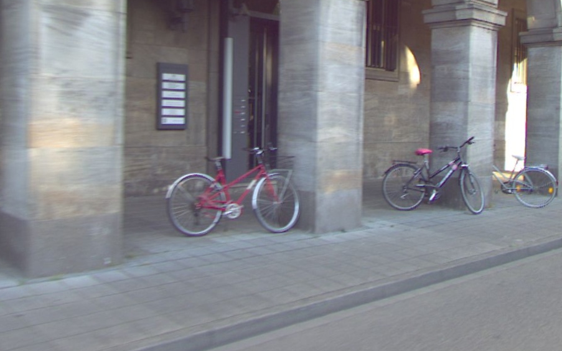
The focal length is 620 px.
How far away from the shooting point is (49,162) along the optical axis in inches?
206

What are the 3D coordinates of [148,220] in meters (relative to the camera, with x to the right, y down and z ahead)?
(-1.68, 0.54, 7.74)

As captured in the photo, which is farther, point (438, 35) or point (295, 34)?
point (438, 35)

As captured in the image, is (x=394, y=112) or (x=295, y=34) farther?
(x=394, y=112)

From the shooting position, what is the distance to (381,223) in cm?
846

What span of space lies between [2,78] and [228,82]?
18.5 feet

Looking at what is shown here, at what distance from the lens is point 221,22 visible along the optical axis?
1074 centimetres

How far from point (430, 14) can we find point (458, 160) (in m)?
2.41

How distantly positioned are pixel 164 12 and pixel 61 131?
5140 mm

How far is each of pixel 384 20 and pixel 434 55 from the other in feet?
13.2

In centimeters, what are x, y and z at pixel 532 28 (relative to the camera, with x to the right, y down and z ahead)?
(513, -291, 1292)

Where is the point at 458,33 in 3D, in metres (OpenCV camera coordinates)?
(2.88, -2.25, 10.21)

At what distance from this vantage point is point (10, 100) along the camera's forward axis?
17.4 ft

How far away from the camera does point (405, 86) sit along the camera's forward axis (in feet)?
48.8

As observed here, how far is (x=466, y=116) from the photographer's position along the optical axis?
1021 centimetres

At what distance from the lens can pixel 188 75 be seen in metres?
10.2

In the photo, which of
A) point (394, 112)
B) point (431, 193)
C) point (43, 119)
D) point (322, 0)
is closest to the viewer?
point (43, 119)

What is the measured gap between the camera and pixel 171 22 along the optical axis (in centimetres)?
998

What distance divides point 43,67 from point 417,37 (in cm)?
1152

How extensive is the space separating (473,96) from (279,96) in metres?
3.91

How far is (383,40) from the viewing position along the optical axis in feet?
47.5

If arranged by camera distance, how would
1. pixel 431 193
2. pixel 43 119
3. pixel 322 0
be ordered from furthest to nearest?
1. pixel 431 193
2. pixel 322 0
3. pixel 43 119

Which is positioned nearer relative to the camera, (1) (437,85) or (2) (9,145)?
(2) (9,145)
